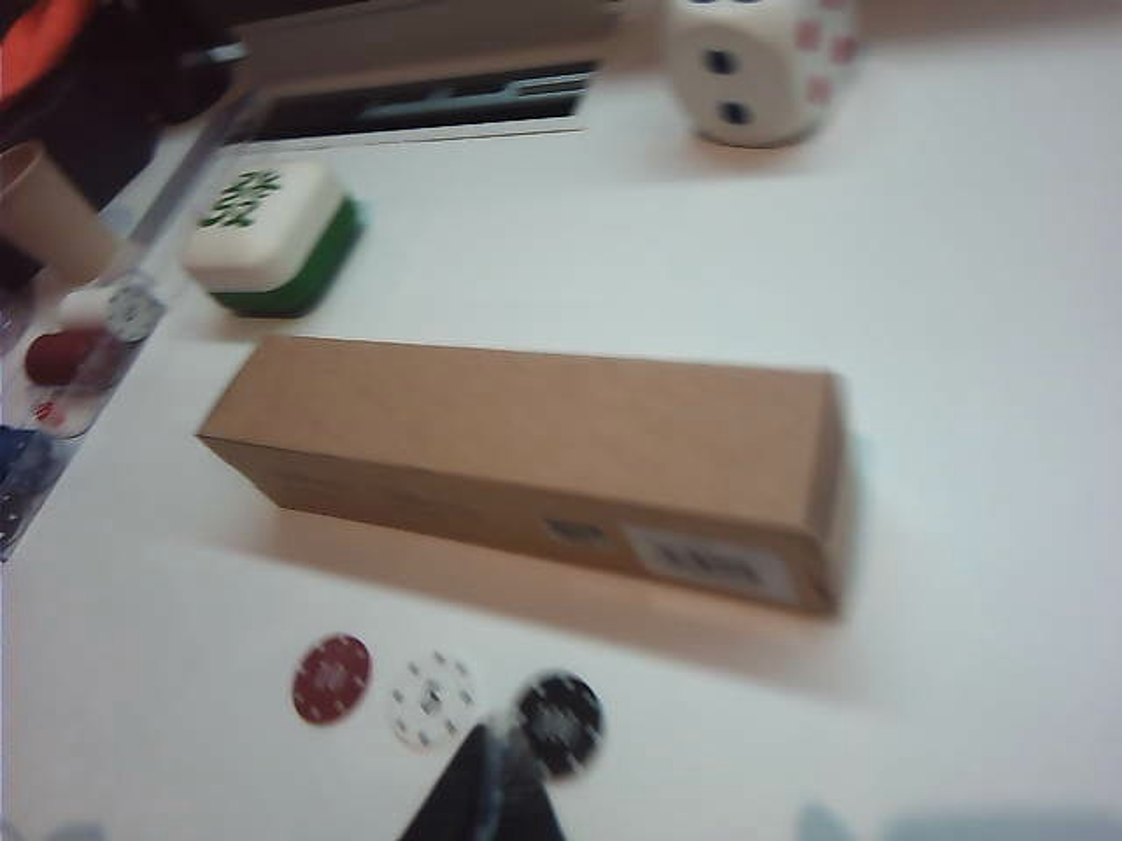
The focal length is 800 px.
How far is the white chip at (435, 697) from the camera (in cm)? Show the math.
True size ≈ 3.9 cm
Edge pixels: (389, 713), (474, 684)
Size in pixels = √((474 − 389)² + (713 − 684)²) = 90 px
Depth = focal length × true size ÷ size in pixels = 800 × 3.9 ÷ 90 = 34.7 cm
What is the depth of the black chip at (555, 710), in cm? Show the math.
True size ≈ 3.7 cm
Edge pixels: (535, 682), (588, 758)
Size in pixels = √((588 − 535)² + (758 − 682)²) = 93 px
Depth = focal length × true size ÷ size in pixels = 800 × 3.7 ÷ 93 = 31.8 cm
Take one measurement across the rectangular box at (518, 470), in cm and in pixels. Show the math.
True size ≈ 8.9 cm
Edge pixels: (513, 550), (527, 352)
Size in pixels = √((527 − 513)² + (550 − 352)²) = 198 px
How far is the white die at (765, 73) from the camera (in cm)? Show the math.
True size ≈ 9.8 cm
Edge pixels: (672, 73), (845, 73)
Size in pixels = 845 − 672 = 173 px
Depth = focal length × true size ÷ size in pixels = 800 × 9.8 ÷ 173 = 45.3 cm
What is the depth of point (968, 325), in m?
0.353
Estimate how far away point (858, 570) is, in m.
0.309
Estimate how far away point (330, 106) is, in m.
0.691
